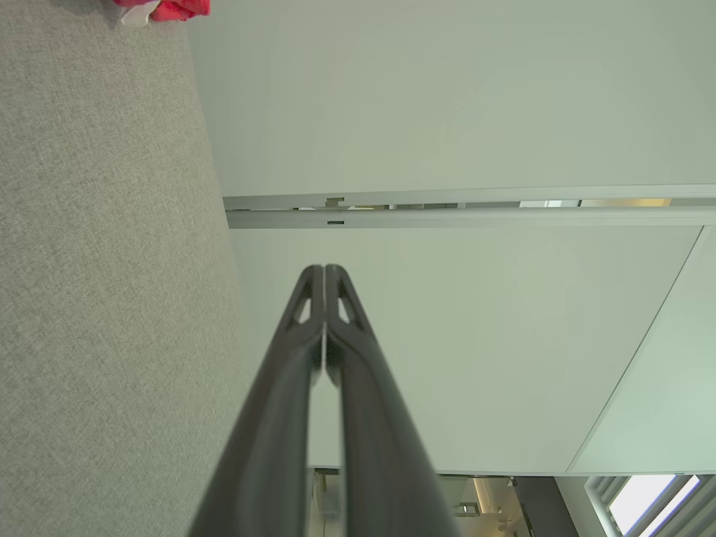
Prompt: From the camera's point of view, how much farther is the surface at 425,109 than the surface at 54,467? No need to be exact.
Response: 0.47 metres.

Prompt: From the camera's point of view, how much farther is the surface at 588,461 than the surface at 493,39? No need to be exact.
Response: 0.60 metres.

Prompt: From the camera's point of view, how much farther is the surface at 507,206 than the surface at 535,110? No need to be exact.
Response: 0.11 metres.

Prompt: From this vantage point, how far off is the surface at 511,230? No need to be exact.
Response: 0.77 metres.

